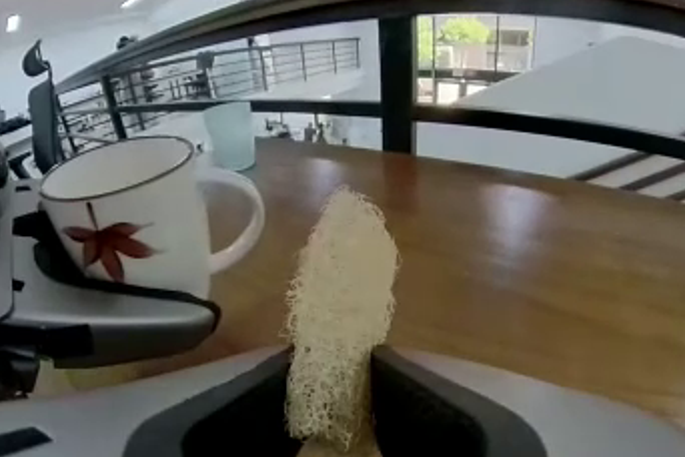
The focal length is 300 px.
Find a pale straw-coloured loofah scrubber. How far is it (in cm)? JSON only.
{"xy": [341, 289], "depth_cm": 10.0}
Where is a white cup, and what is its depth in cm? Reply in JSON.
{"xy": [123, 207], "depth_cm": 9.8}
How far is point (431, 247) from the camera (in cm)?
27.2
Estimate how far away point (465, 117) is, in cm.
46.2
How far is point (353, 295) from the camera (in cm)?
10.0
